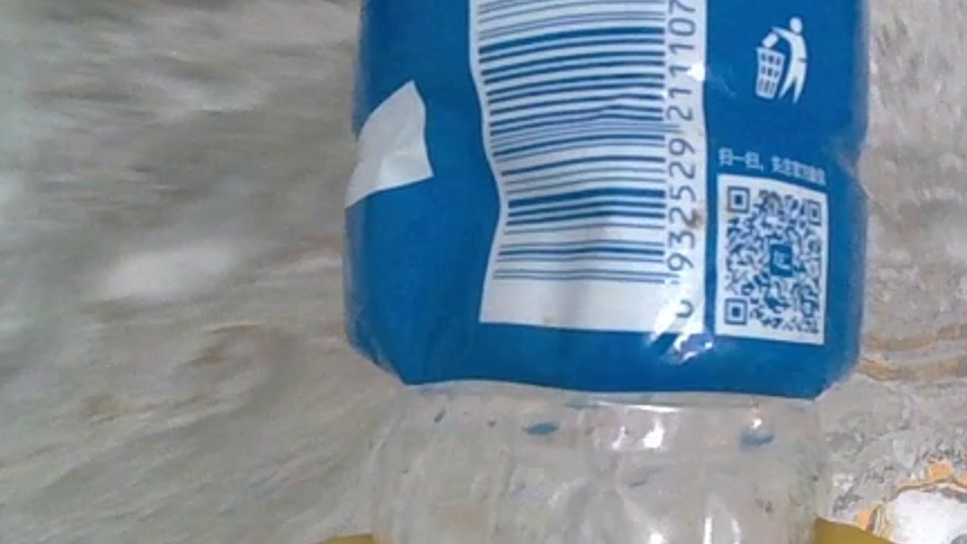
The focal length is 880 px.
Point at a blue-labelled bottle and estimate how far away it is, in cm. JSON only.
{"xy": [609, 97], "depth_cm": 7.6}
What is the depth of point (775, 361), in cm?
7.7
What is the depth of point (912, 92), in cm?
19.9
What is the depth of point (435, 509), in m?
0.082
